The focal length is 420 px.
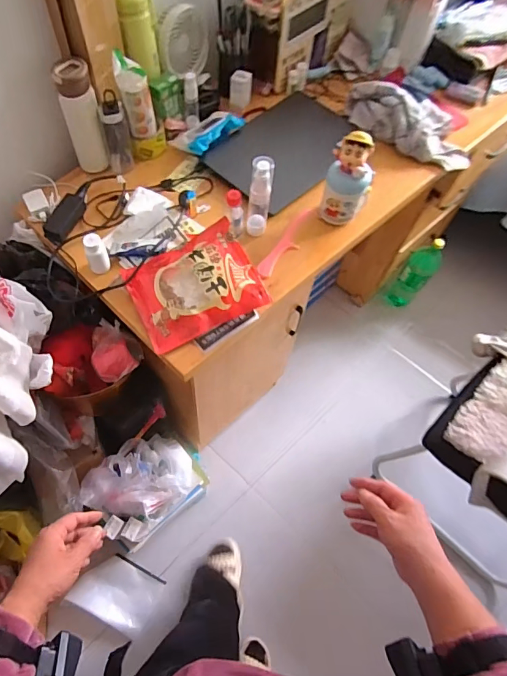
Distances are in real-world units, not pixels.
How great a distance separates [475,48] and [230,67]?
2.032 ft

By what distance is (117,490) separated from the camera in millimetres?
1044

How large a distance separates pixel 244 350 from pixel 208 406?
19.4 cm

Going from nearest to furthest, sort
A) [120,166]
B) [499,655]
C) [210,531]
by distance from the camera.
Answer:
[499,655]
[120,166]
[210,531]

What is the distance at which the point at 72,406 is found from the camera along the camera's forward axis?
3.439ft

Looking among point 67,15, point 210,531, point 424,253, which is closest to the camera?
point 67,15

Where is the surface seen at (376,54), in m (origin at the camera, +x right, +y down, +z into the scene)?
(0.306, -0.717, 1.327)

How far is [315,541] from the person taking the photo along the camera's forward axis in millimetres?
1389

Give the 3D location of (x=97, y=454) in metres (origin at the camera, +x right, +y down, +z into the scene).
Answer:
(-0.448, 0.334, 1.113)

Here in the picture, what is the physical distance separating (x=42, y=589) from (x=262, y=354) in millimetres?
900

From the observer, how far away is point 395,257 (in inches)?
67.06

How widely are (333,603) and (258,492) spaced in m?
0.436

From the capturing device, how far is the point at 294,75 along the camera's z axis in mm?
1244

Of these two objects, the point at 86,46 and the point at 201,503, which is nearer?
the point at 86,46

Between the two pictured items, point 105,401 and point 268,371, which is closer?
point 105,401

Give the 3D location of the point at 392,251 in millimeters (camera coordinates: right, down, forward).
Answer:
(485, -282, 1685)

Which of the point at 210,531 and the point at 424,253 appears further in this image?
the point at 424,253

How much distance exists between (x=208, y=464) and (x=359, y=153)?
103.1 cm

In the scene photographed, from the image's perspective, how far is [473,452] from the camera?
1.089m

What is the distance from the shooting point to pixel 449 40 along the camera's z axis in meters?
1.328

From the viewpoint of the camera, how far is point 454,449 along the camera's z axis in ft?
3.656

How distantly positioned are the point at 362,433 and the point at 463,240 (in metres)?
0.872

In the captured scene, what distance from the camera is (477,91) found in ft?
4.280
